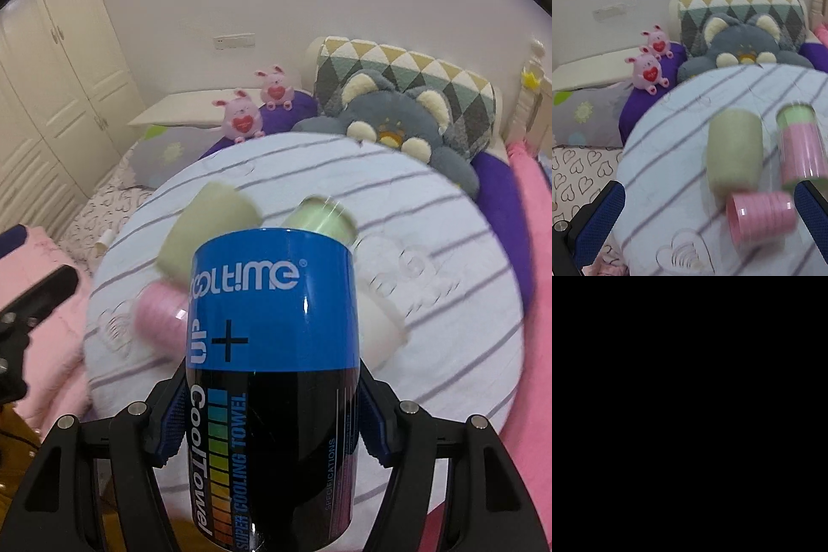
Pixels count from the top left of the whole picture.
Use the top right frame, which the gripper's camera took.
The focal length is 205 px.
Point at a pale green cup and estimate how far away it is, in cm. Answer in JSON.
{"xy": [734, 154], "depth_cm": 23.4}
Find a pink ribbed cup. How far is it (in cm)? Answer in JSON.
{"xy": [760, 217], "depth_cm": 18.4}
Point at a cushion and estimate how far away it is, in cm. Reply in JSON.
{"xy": [599, 118], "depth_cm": 86.5}
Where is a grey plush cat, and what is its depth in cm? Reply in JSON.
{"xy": [743, 44], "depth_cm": 85.1}
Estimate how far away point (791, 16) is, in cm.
88.8
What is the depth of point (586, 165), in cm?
82.4
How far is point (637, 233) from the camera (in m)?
0.226
